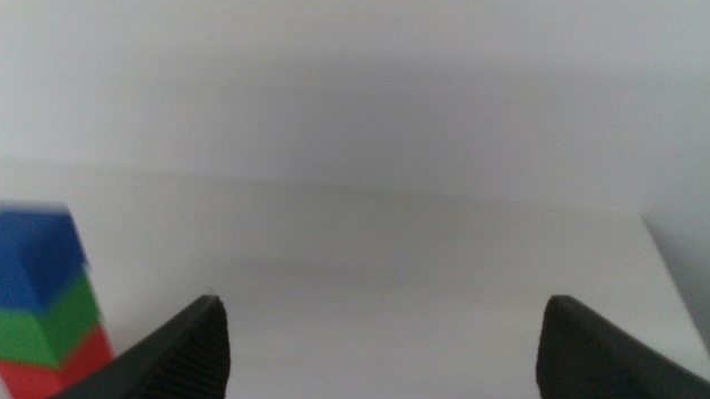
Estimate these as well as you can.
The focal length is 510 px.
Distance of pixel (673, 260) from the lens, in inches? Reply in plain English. The z-distance from the camera to pixel (673, 260) is 25.8 in.
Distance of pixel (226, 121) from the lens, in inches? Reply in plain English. The z-distance from the camera to pixel (226, 121) is 26.0 in.
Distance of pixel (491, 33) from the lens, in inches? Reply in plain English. The z-distance from the camera to pixel (491, 33) is 21.9 in.
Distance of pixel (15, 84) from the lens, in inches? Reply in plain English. The z-distance from the camera to pixel (15, 84) is 26.5 in.
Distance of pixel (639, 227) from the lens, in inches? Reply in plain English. The z-distance from the camera to pixel (639, 227) is 24.6 in.
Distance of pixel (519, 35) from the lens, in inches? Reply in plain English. The z-distance from the camera to pixel (519, 35) is 21.8 in.
